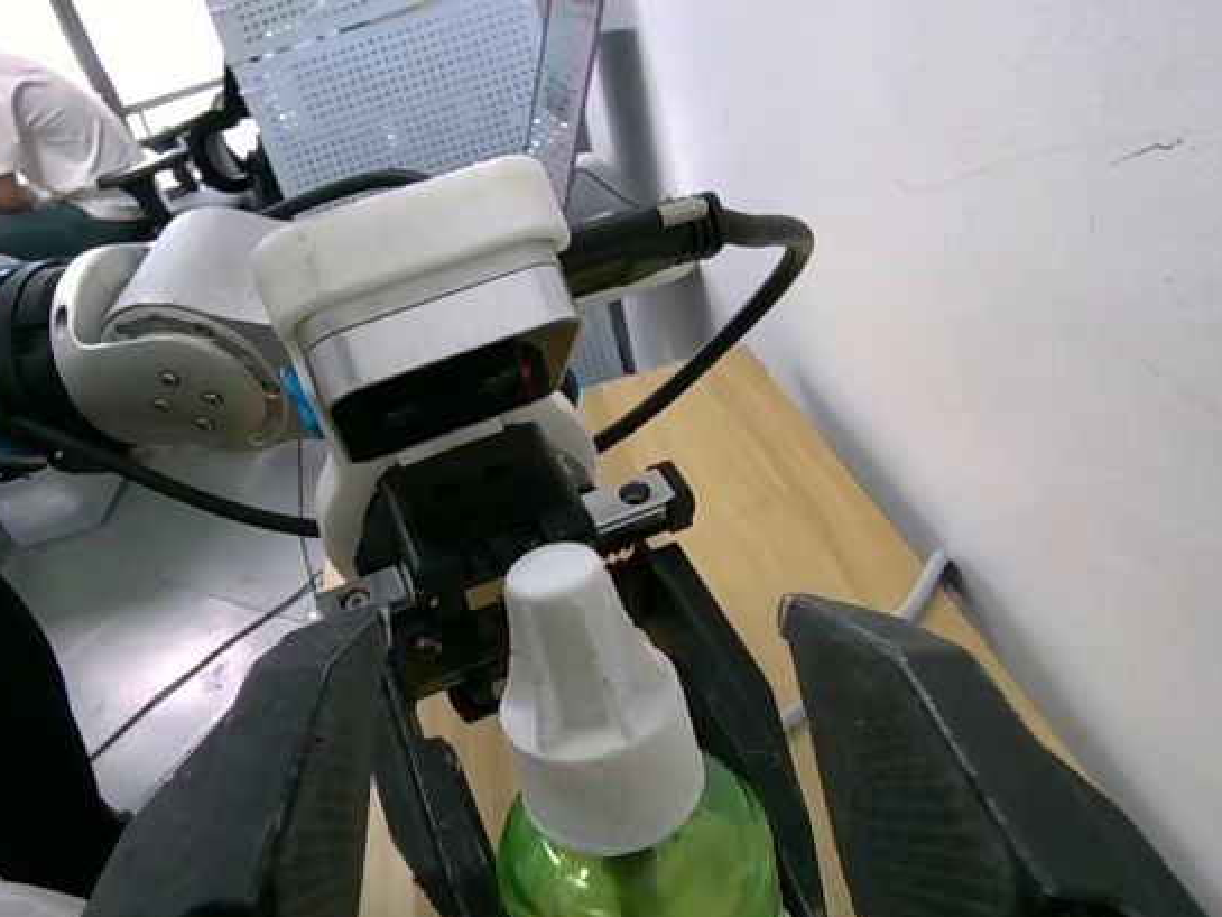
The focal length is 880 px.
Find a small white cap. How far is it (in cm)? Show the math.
Location: (599, 738)
Opposite edges: (546, 547), (633, 851)
Apparent span = sqrt((633 - 546)^2 + (851 - 547)^2) = 316 px
Physical span ≈ 4.5 cm
Depth = focal length * physical span / apparent span = 880 * 4.5 / 316 = 12.5 cm
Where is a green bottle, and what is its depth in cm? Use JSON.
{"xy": [635, 850], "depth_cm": 12.3}
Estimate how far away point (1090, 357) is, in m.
0.286
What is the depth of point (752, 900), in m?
0.127
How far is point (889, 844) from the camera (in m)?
0.076
